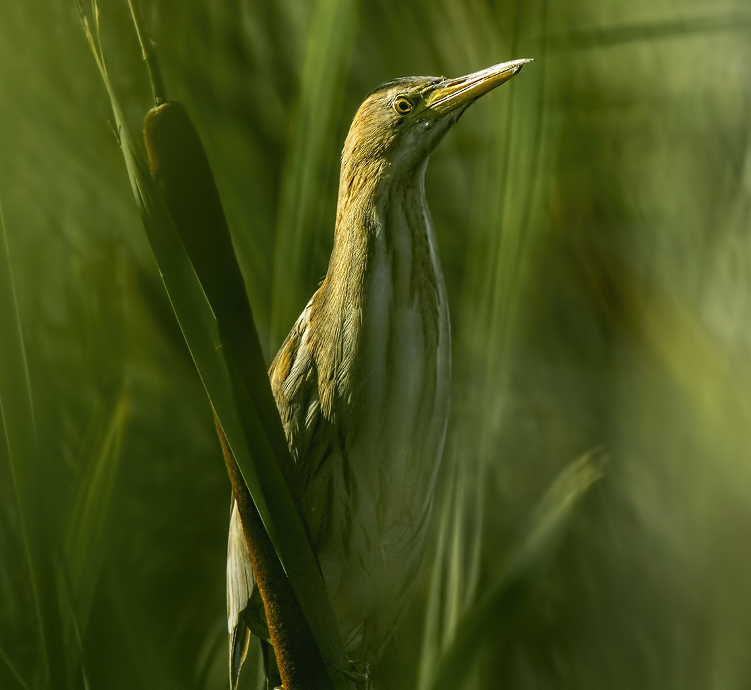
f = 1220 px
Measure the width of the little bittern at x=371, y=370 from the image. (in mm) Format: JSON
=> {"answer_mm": 82}
